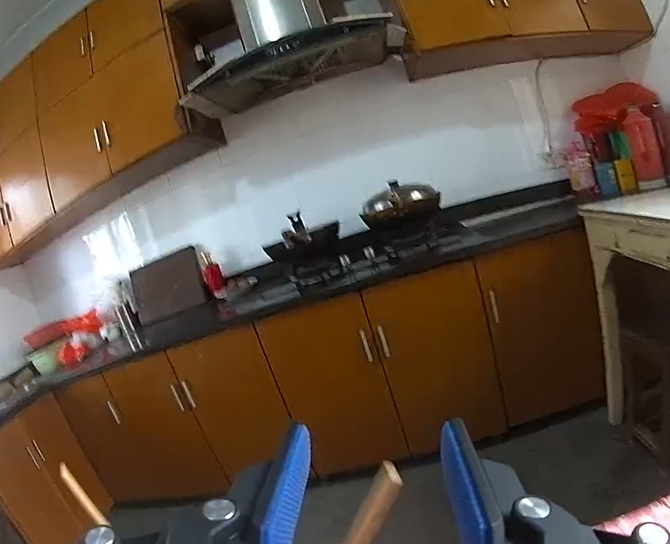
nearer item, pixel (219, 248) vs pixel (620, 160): Pixel (620, 160).
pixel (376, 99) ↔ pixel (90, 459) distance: 2.16 m.
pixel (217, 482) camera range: 1.51 m.
